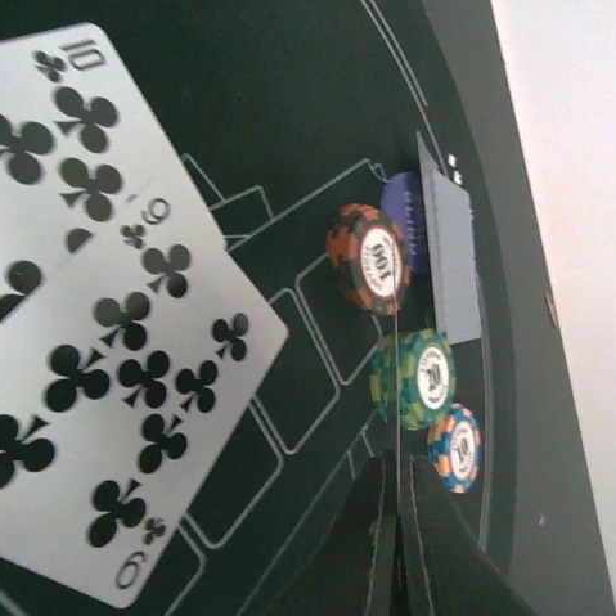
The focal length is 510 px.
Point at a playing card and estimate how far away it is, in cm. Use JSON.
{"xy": [117, 385], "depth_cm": 11.6}
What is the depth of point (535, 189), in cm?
41.2
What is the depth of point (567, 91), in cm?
37.1
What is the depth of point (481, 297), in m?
0.301
